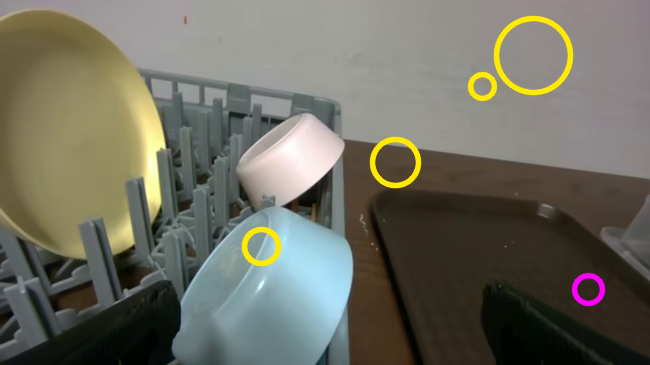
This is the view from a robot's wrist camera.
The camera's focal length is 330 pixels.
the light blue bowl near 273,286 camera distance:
15.2 cm
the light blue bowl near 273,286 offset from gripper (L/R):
left by 2.4 cm
